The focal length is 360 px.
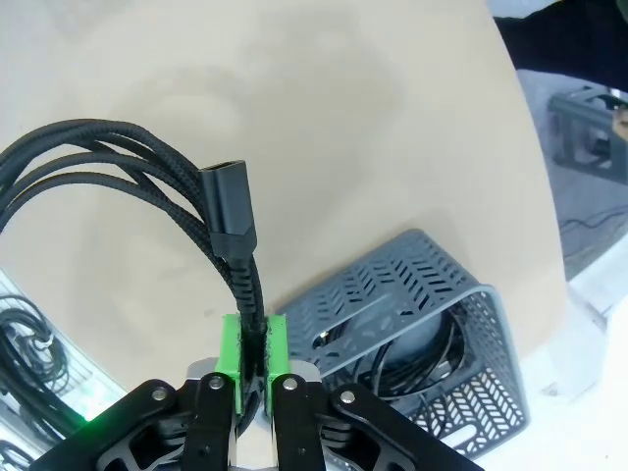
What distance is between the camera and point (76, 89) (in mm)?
249

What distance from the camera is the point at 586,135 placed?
1179 millimetres

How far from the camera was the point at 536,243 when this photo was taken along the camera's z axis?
38.9 centimetres

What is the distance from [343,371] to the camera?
0.395 m

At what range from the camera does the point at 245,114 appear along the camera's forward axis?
28.7 centimetres

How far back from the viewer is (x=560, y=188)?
1317mm

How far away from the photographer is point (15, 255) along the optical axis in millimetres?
305

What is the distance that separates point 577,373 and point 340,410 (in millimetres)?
1631

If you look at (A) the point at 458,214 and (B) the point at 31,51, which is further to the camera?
(A) the point at 458,214

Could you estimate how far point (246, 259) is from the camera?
4.43 inches

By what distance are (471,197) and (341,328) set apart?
7.62 inches

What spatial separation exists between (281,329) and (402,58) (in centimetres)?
26.2

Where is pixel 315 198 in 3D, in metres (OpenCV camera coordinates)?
(0.001, -0.042, 0.329)

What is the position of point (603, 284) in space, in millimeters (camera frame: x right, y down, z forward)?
(1507, 207, 1418)

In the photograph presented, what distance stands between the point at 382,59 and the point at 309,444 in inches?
11.71

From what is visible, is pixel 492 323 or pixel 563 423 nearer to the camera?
pixel 492 323

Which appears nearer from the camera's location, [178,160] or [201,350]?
[178,160]
